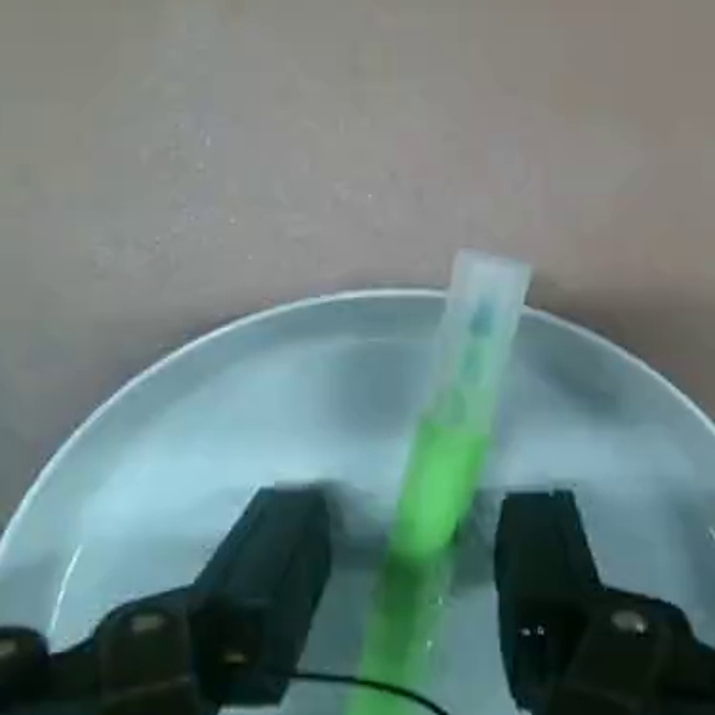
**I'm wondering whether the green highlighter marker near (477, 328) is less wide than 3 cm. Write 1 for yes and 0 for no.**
1

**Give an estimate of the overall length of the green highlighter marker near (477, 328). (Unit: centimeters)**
about 6.8 cm

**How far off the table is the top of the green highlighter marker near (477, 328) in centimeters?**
about 2.6 cm

